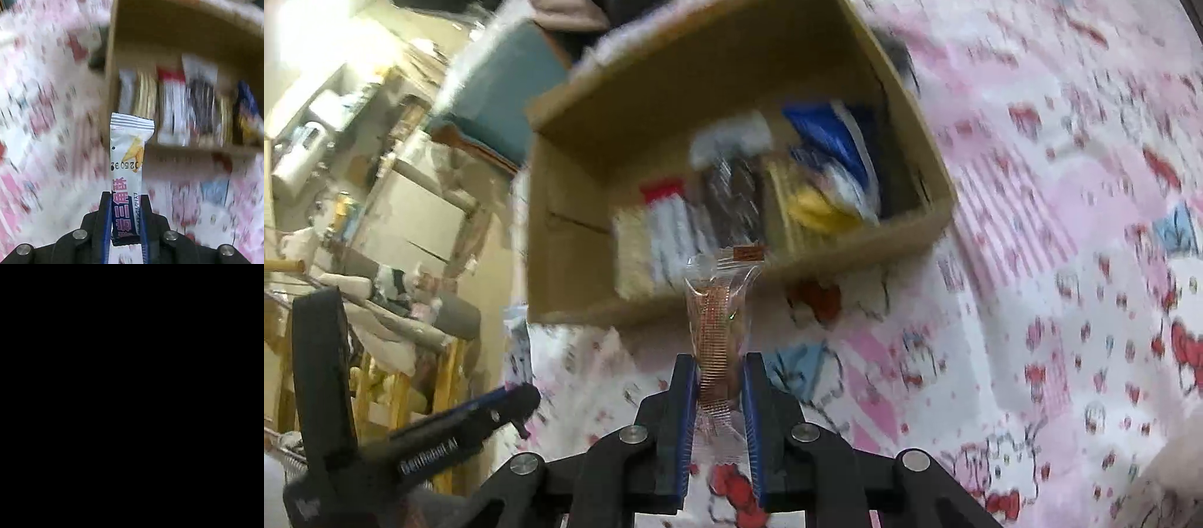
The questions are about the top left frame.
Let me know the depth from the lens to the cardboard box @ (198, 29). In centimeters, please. about 24.2 centimeters
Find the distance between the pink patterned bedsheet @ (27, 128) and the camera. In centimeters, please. about 22.9 centimeters
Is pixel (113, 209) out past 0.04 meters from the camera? yes
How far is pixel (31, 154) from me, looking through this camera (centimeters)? about 21.3 centimeters
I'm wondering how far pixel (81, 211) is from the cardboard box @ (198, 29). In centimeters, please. about 30.4 centimeters
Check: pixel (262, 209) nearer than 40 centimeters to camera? yes
